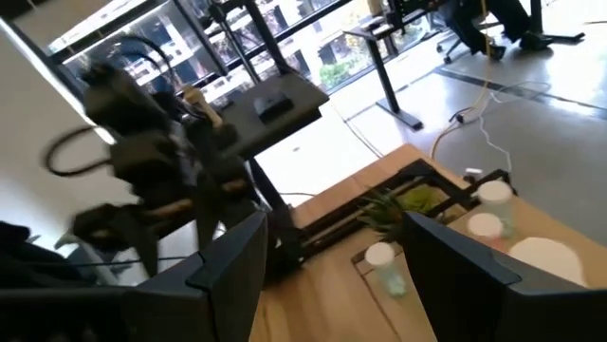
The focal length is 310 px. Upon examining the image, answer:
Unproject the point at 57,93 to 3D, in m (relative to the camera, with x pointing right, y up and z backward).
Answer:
(-2.283, 0.710, -2.753)

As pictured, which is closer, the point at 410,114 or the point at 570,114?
the point at 570,114

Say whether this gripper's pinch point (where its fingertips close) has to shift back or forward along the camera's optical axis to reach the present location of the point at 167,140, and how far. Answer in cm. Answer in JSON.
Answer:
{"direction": "forward", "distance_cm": 21.0}

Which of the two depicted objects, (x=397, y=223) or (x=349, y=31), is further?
(x=349, y=31)

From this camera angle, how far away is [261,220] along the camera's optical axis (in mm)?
97

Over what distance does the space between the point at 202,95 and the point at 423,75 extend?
2.523m

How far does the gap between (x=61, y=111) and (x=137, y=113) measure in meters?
3.311

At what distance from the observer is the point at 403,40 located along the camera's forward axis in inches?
137.21

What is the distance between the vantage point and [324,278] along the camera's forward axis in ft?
1.854

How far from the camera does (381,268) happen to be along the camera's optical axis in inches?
11.61

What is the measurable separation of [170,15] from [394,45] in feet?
7.751

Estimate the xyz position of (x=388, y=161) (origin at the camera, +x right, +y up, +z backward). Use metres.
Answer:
(0.191, 0.025, -0.746)

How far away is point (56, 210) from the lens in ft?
10.148

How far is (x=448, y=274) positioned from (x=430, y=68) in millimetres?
3336

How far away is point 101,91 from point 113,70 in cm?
2.9

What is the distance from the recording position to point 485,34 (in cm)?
254.2

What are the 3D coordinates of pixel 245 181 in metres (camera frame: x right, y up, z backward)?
(-0.076, -0.012, -0.365)

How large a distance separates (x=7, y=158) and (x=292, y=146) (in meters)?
2.637

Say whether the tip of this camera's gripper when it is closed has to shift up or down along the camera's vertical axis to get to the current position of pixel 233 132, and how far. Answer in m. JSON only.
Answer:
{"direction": "up", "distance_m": 0.140}

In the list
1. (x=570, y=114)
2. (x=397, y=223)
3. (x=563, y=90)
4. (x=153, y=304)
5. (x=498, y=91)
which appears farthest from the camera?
(x=498, y=91)

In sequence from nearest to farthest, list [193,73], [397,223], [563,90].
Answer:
[397,223]
[563,90]
[193,73]

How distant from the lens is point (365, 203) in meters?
0.652

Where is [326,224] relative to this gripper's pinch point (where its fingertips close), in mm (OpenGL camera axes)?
(26, -93, -548)

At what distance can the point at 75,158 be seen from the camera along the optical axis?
9.878ft

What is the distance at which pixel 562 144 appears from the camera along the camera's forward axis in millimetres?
1606

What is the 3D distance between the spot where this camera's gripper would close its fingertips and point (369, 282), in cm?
26.9

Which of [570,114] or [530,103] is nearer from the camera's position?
[570,114]
